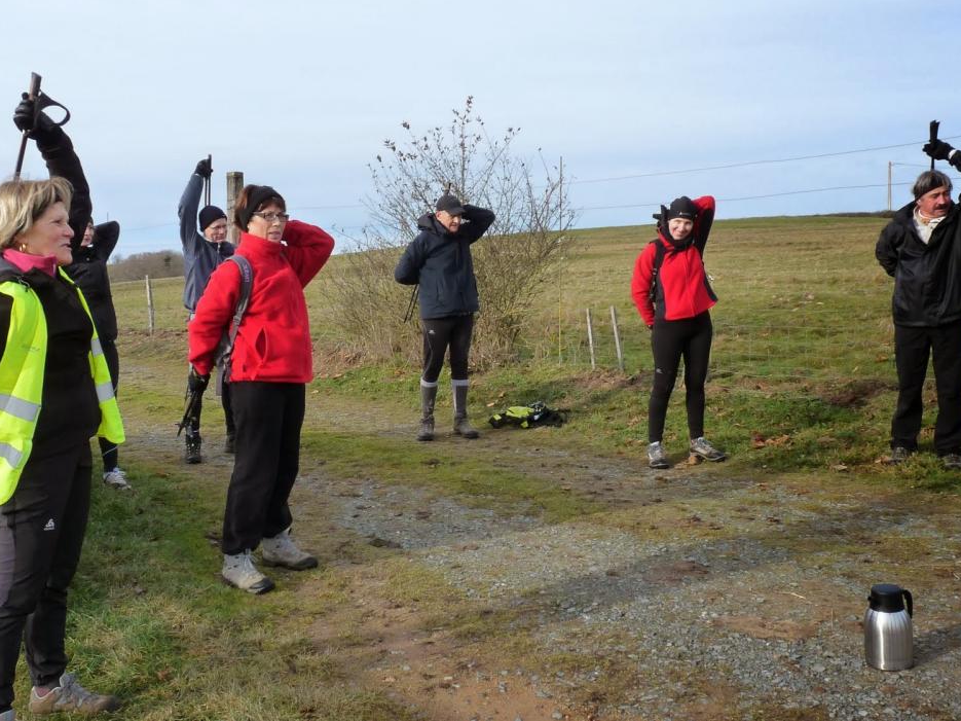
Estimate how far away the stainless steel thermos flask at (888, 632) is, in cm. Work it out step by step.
Endpoints: (888, 583), (888, 671)
True span ≈ 32.5 cm
Apparent span = 671 − 583 = 88 px
Focal length ≈ 920 px
Distance = focal length × true span / apparent span = 920 × 32.5 / 88 = 339.8 cm
